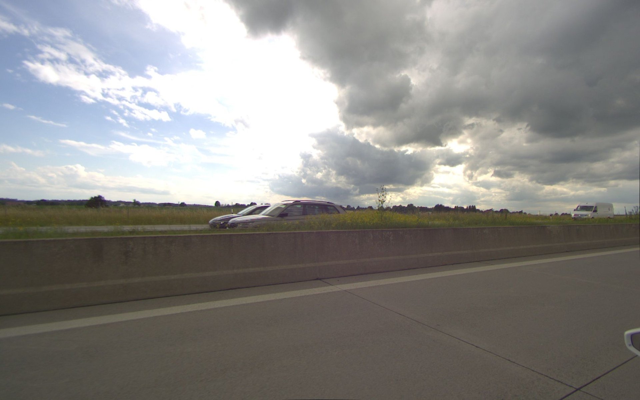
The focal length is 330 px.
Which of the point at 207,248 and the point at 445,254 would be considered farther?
the point at 445,254

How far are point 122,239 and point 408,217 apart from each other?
6581mm

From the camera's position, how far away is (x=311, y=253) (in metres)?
6.49

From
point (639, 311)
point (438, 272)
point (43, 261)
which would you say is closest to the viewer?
point (43, 261)

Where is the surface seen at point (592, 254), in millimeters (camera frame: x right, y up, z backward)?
(8420, -1564, -10229)

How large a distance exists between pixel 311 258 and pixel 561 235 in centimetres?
1018

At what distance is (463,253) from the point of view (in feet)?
28.9

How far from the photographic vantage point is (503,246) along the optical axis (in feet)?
32.1

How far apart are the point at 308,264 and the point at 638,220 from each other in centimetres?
1796

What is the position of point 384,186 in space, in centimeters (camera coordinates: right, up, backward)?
(153, 38, -807)

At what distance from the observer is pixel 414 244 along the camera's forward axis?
314 inches

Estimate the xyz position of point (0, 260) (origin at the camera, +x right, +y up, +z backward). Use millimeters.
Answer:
(-4128, -722, -4210)

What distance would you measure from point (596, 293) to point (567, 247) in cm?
726

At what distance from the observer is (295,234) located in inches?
252

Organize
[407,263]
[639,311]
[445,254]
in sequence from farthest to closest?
[445,254]
[407,263]
[639,311]

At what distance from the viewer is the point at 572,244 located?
1194cm

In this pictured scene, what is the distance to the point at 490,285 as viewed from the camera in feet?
19.8

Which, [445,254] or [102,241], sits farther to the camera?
[445,254]

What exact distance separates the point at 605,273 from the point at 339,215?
6239mm

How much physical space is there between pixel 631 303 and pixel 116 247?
7997mm

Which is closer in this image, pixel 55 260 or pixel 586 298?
pixel 55 260

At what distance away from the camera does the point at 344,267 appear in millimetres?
6838

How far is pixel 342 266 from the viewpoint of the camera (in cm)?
678
